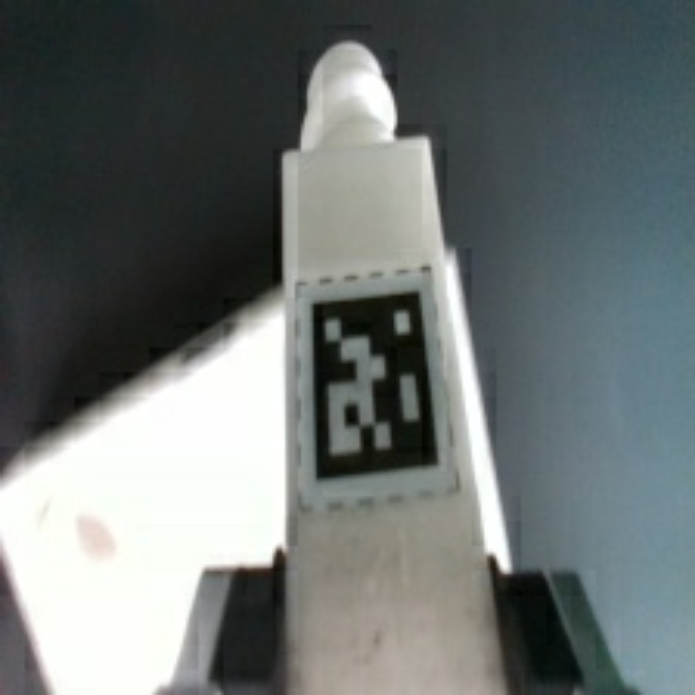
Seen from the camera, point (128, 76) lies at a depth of 19.9 cm.
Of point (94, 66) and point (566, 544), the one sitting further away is point (566, 544).
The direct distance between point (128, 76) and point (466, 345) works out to 16.5 cm.
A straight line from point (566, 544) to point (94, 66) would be 26.2 cm long.
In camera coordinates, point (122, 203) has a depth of 20.5 cm.
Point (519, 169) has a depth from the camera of 23.4 cm.
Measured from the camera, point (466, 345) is 24.2 cm away.
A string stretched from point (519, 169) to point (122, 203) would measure 17.8 cm.
